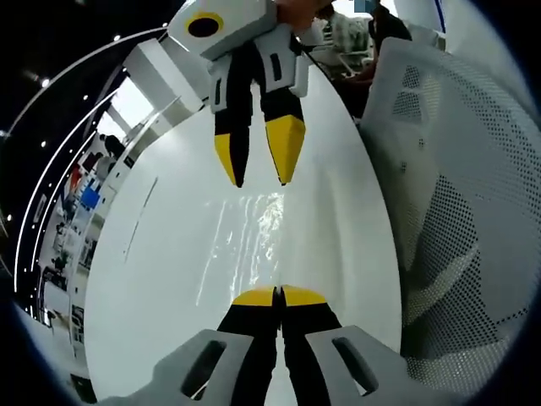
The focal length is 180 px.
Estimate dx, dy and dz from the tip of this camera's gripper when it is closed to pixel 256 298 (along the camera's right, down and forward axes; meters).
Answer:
(-0.008, 0.001, -0.037)

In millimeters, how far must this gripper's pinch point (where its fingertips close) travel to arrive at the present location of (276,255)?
75

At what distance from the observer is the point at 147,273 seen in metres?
0.28

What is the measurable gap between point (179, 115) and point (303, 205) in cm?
410.6

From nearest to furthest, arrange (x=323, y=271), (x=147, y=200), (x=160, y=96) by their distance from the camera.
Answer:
1. (x=323, y=271)
2. (x=147, y=200)
3. (x=160, y=96)

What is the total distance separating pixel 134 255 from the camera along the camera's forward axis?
1.089 feet

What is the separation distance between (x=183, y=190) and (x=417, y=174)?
1.394 ft

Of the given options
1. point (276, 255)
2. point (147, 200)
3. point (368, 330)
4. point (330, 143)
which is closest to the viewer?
point (368, 330)

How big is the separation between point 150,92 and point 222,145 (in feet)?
16.50

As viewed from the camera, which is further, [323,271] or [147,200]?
[147,200]

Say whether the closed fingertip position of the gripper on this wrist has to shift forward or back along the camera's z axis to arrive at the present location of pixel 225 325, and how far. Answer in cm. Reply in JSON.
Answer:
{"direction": "back", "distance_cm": 6.1}

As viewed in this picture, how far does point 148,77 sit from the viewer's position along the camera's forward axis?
2.65 m

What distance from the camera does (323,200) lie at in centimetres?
21.3

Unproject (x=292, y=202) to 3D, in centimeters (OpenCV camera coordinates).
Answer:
(2.2, -0.2, 23.0)

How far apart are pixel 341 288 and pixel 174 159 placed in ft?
1.91

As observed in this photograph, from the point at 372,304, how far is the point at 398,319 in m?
0.03

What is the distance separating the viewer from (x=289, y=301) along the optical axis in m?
0.09

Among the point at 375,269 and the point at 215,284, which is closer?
the point at 375,269

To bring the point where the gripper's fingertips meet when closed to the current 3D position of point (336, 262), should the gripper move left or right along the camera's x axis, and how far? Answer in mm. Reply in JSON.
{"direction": "right", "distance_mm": 64}

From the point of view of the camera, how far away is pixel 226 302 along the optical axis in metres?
0.19

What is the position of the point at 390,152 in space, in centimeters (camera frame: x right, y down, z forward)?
(14.9, -6.7, 19.0)

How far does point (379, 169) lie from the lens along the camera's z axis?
212 mm

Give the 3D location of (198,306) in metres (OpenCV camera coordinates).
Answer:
(-0.105, 0.139, 0.198)

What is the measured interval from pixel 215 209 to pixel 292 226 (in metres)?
0.14

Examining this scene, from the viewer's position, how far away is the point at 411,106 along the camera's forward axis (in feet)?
0.44

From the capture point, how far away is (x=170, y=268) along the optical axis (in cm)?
25.6

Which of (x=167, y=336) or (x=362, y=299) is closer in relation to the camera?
(x=362, y=299)
